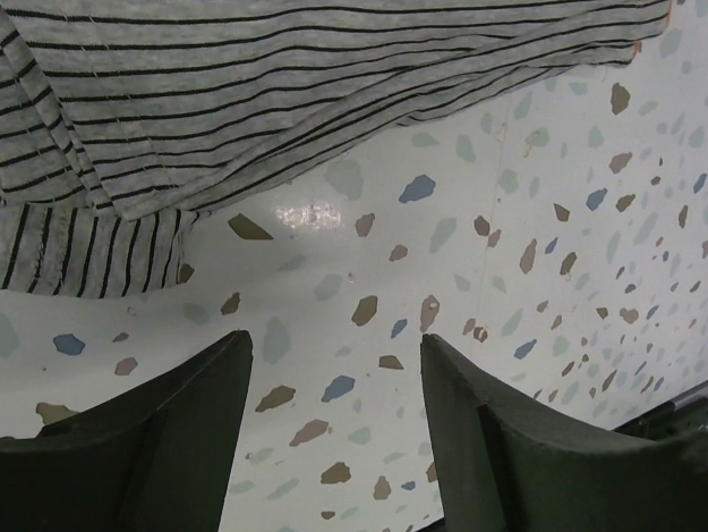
Please report the distance between the lens and pixel [492, 210]. [cm] Just the number. Answer: 23
Guess how far pixel [372, 462] is from the lens. [cm] Just the number. Answer: 25
What's the range from the camera to pixel [596, 304]? [cm] Just the number. Answer: 31
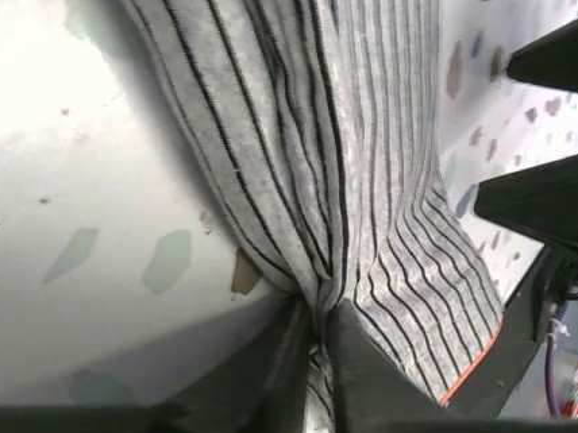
Please report the distance between the lens and pixel [33, 321]. [cm] Just the number. Answer: 9
Guess how far pixel [122, 92] is from the lens. [cm] Just the number. Answer: 9
What's the range from the camera to pixel [10, 54]? [cm] Just the number. Answer: 8
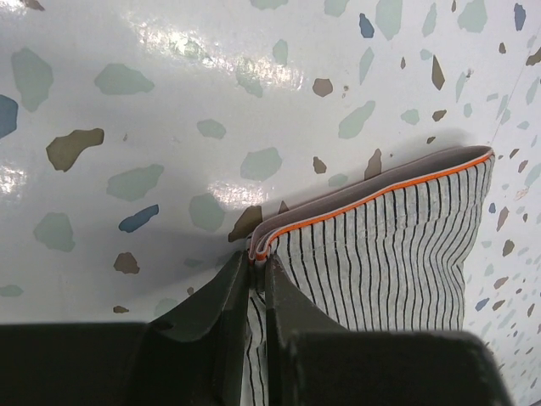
Please report the distance between the lens and pixel [19, 235]. [cm] Just the number. Answer: 11
Guess how far pixel [301, 288] is from the lens. [cm] Just the number. Answer: 10
What's the range from the camera to pixel [67, 183]? [cm] Just the number. Answer: 11
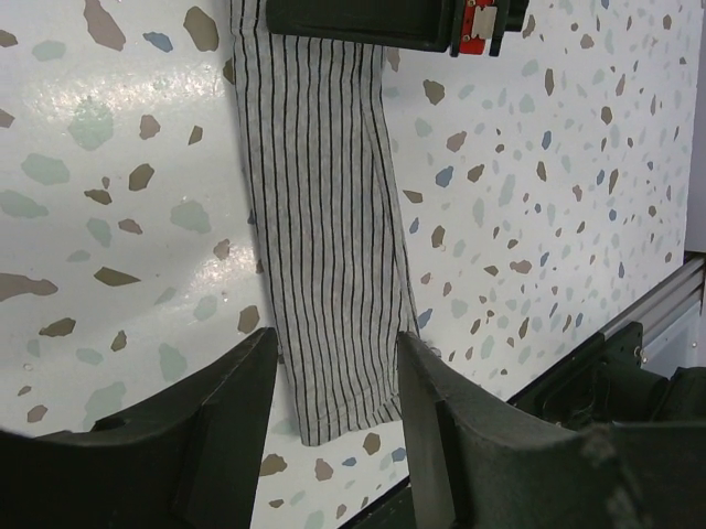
Please report the distance between the lens and pixel [653, 187]. [cm] Just the number. Answer: 49
Guess how far pixel [435, 107] is from the lens. [cm] Just the number. Answer: 28
What's the range from the camera to pixel [463, 200]? [cm] Just the number. Answer: 32
